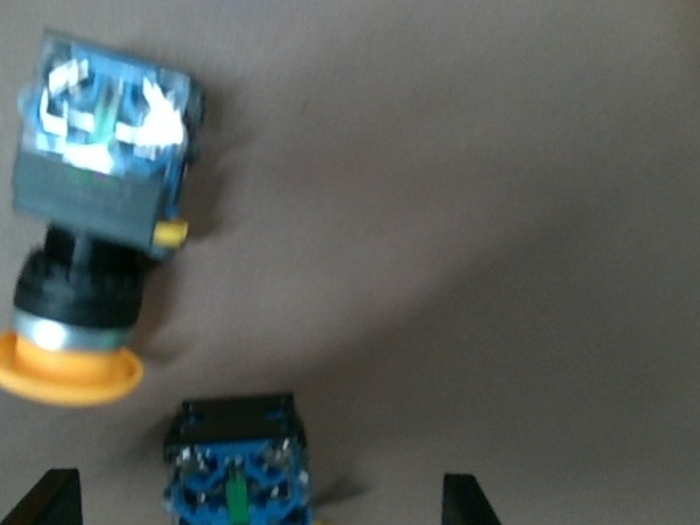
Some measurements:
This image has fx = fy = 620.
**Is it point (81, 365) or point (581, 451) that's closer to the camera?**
Point (81, 365)

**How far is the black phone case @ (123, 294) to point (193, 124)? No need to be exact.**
Not visible

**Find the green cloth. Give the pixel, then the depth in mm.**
Green cloth not found

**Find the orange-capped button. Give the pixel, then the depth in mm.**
(99, 220), 132 mm

